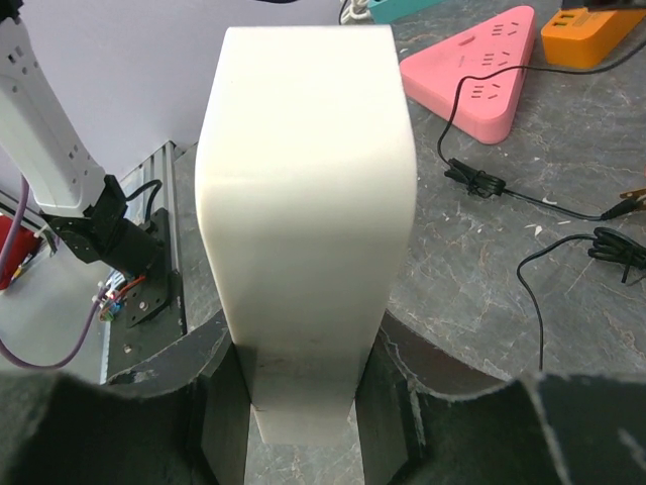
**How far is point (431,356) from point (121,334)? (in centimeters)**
Around 52.0 centimeters

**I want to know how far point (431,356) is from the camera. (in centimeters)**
Around 8.6 centimeters

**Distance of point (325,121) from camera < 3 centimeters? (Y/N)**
N

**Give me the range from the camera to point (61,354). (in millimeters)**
Around 583 millimeters

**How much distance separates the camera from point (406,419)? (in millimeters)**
Around 64 millimeters

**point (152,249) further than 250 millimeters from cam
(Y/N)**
Y

